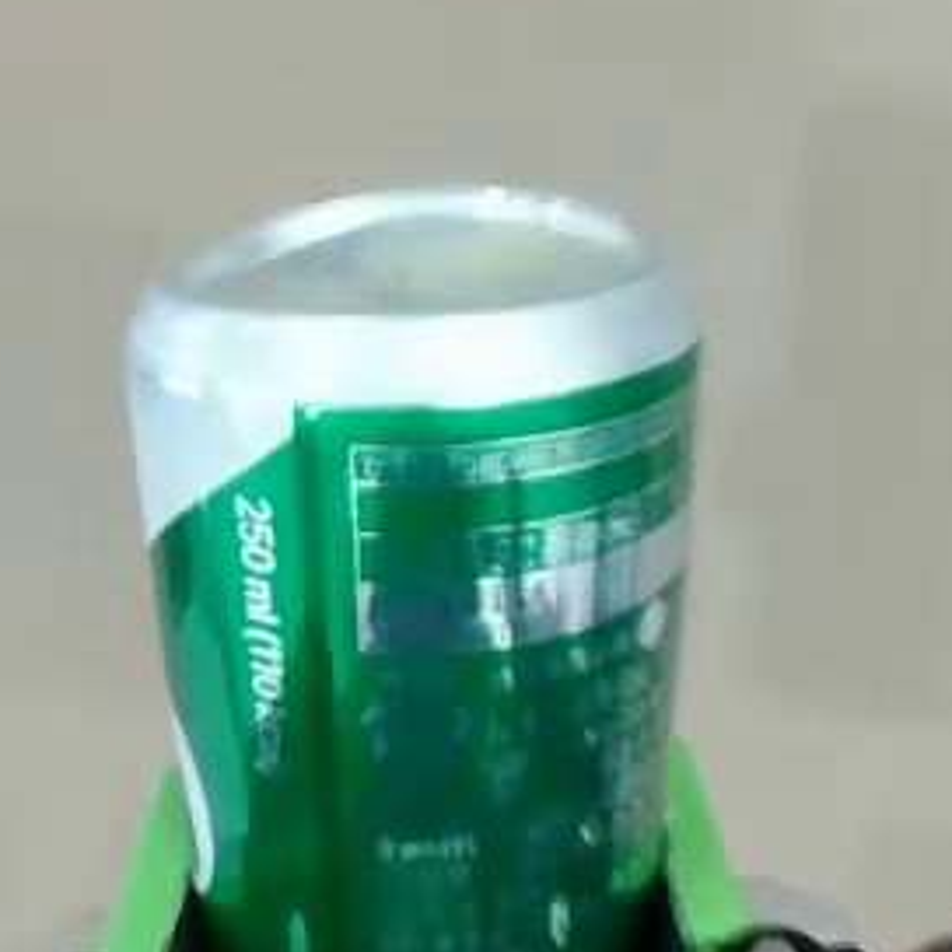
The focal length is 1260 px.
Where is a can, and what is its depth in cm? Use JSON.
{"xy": [414, 400], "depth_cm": 10.7}
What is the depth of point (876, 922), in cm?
30.1
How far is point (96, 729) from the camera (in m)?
0.413
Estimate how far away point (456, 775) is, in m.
0.116
